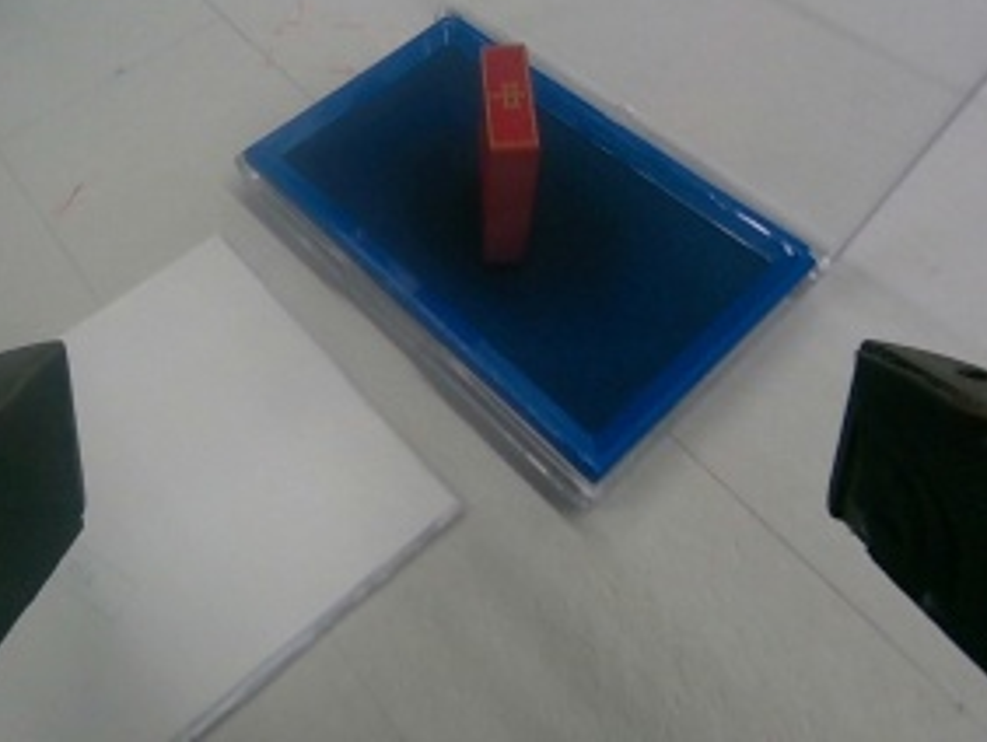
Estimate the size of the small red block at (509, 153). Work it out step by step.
Real size ≈ 5.0 cm
Edges: (509, 47), (509, 260)
Size in the image = 260 - 47 = 213 px
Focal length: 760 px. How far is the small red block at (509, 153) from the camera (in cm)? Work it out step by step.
Depth = focal length · real size / size in the image = 760 · 5.0 / 213 = 17.8 cm
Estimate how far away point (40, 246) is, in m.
0.229
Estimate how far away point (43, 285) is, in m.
0.222
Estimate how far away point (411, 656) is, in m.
0.164
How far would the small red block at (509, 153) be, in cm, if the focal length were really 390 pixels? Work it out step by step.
Depth = focal length · real size / size in the image = 390 · 5.0 / 213 = 9.2 cm
